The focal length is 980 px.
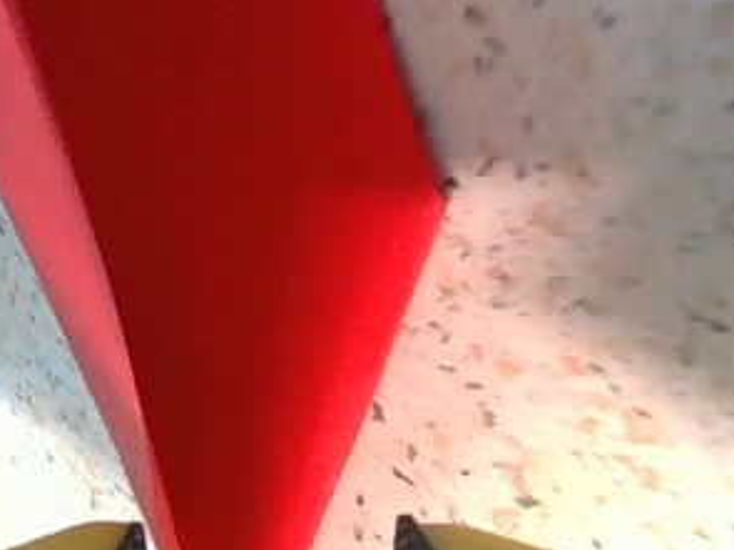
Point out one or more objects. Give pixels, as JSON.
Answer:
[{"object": "folded paper", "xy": [182, 75]}]

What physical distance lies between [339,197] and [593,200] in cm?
2.8

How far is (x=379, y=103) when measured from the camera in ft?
0.368

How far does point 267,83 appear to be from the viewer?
10.7 cm

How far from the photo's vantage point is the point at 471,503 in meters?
0.136

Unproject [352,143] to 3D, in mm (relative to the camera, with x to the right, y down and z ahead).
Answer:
(-2, -15, 111)

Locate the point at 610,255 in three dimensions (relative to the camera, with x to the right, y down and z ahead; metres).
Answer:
(0.025, -0.002, 0.106)

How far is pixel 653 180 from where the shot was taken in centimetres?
9.9

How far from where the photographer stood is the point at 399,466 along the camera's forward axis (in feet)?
0.469

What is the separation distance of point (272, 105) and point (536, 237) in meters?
0.033

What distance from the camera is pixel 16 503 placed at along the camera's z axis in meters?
0.258

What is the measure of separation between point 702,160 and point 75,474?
171mm

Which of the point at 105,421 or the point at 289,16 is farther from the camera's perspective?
the point at 105,421

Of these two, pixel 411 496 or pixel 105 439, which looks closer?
pixel 411 496

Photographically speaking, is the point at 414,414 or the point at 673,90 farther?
the point at 414,414

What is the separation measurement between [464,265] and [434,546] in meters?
0.043

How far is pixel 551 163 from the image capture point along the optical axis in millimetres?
106

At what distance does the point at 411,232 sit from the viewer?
0.387ft
